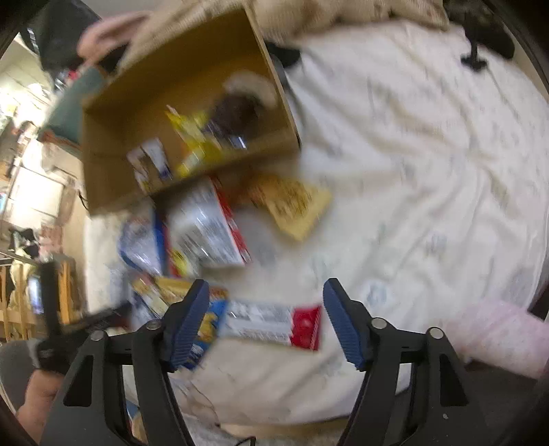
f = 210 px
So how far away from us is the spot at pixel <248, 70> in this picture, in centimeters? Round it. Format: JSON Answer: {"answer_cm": 23}
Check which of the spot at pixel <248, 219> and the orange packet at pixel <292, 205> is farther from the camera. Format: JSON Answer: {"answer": "spot at pixel <248, 219>"}
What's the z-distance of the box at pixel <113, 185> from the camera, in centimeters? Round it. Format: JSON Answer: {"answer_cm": 26}
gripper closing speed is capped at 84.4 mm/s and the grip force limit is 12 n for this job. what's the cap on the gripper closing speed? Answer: 84.4 mm/s
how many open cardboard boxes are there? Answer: just one
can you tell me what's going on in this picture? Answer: a black two-fingered gripper is over a pale patterned sheet with several colourful packets scattered on it, next to an open cardboard box with more items inside.
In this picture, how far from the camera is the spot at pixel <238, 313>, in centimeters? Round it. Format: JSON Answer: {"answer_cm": 20}
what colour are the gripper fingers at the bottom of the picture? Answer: the gripper fingers are black.
